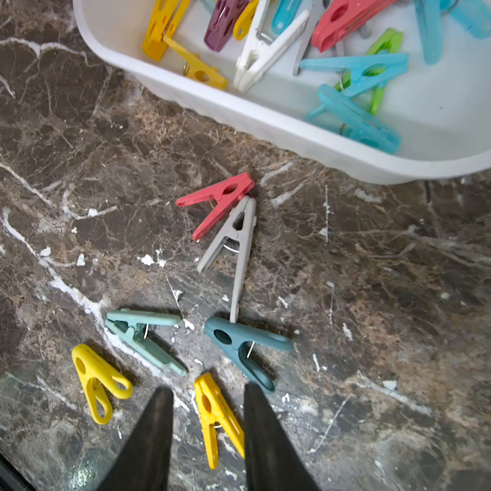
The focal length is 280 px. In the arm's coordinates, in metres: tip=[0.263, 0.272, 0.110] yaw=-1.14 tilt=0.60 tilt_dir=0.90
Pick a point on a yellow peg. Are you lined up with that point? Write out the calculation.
Yellow peg: pixel (212, 404)
Going straight down, the gripper lands at: (247, 338)
Error right in the image ≈ -0.025 m
Error up in the image ≈ -0.044 m
Image right, in the arm's axes = (cos(yaw), sin(yaw)) = (cos(-1.14), sin(-1.14)) = (0.418, -0.909)
Image up, in the arm's axes = (-sin(yaw), cos(yaw)) = (0.909, 0.418)
Move = error right × image right + error up × image up = -0.025 × (0.418, -0.909) + (-0.044) × (0.909, 0.418) = (-0.050, 0.004) m
New position = tip + move = (0.263, 0.272) + (-0.050, 0.004) = (0.213, 0.276) m
Length of the move = √((-0.050)² + 0.004²) = 0.050 m
Lined up (within 0.02 m)? 0.050 ≥ 0.02, so no
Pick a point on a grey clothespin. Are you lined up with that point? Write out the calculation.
Grey clothespin: pixel (242, 234)
Going straight down, the gripper lands at: (247, 338)
Error right in the image ≈ -0.003 m
Error up in the image ≈ 0.063 m
Image right, in the arm's axes = (cos(yaw), sin(yaw)) = (cos(-1.14), sin(-1.14)) = (0.418, -0.909)
Image up, in the arm's axes = (-sin(yaw), cos(yaw)) = (0.909, 0.418)
Move = error right × image right + error up × image up = -0.003 × (0.418, -0.909) + 0.063 × (0.909, 0.418) = (0.056, 0.029) m
New position = tip + move = (0.263, 0.272) + (0.056, 0.029) = (0.319, 0.301) m
Length of the move = √(0.056² + 0.029²) = 0.063 m
Lined up (within 0.02 m)? 0.063 ≥ 0.02, so no
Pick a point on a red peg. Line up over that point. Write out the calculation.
Red peg: pixel (230, 190)
Going straight down, the gripper lands at: (247, 338)
Error right in the image ≈ -0.012 m
Error up in the image ≈ 0.093 m
Image right, in the arm's axes = (cos(yaw), sin(yaw)) = (cos(-1.14), sin(-1.14)) = (0.418, -0.909)
Image up, in the arm's axes = (-sin(yaw), cos(yaw)) = (0.909, 0.418)
Move = error right × image right + error up × image up = -0.012 × (0.418, -0.909) + 0.093 × (0.909, 0.418) = (0.080, 0.050) m
New position = tip + move = (0.263, 0.272) + (0.080, 0.050) = (0.343, 0.322) m
Length of the move = √(0.080² + 0.050²) = 0.094 m
Lined up before moving (within 0.02 m)? 0.094 ≥ 0.02, so no
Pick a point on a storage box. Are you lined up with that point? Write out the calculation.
Storage box: pixel (471, 109)
Going straight down, the gripper lands at: (247, 338)
Error right in the image ≈ 0.125 m
Error up in the image ≈ 0.125 m
Image right, in the arm's axes = (cos(yaw), sin(yaw)) = (cos(-1.14), sin(-1.14)) = (0.418, -0.909)
Image up, in the arm's axes = (-sin(yaw), cos(yaw)) = (0.909, 0.418)
Move = error right × image right + error up × image up = 0.125 × (0.418, -0.909) + 0.125 × (0.909, 0.418) = (0.166, -0.061) m
New position = tip + move = (0.263, 0.272) + (0.166, -0.061) = (0.429, 0.211) m
Length of the move = √(0.166² + (-0.061)²) = 0.177 m
Lined up (within 0.02 m)? 0.177 ≥ 0.02, so no
